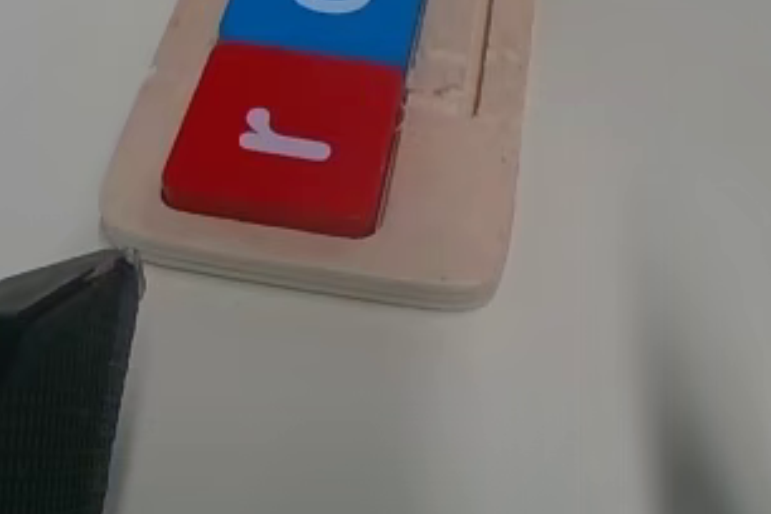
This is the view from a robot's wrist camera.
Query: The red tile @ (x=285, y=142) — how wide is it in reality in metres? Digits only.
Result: 0.034
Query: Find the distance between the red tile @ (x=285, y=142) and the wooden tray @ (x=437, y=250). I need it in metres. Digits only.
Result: 0.030
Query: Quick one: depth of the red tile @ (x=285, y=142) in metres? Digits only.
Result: 0.163
